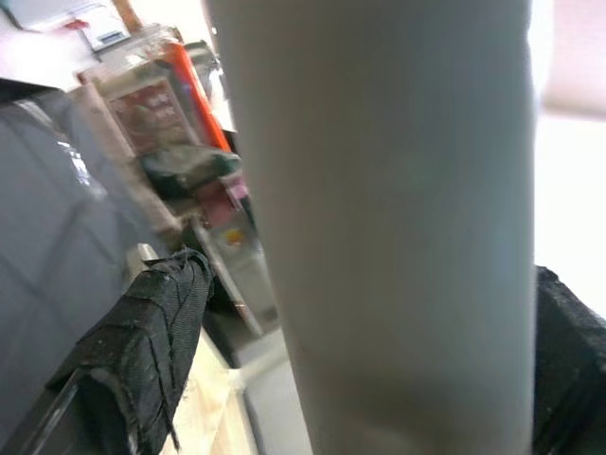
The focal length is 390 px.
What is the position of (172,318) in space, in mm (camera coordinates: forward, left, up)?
(76, 26, -18)

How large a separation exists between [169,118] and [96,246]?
2.581 feet

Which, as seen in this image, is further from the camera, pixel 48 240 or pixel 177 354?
pixel 48 240

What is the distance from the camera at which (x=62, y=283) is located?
383 mm

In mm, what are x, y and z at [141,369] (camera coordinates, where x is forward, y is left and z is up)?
(64, 27, -24)

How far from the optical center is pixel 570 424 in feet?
0.202

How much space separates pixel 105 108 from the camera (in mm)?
1097

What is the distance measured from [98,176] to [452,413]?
73.0 cm

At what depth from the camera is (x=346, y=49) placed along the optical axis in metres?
0.037

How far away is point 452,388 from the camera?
2.12 inches

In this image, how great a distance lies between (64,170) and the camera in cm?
53.2

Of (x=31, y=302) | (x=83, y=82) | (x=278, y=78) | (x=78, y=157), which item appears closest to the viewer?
(x=278, y=78)

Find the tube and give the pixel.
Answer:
(399, 238)

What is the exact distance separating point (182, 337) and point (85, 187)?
0.590m

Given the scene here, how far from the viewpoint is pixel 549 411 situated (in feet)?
0.212

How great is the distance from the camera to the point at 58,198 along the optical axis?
46.6 centimetres

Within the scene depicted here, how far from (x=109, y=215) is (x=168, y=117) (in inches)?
25.80

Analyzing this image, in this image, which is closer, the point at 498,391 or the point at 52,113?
the point at 498,391
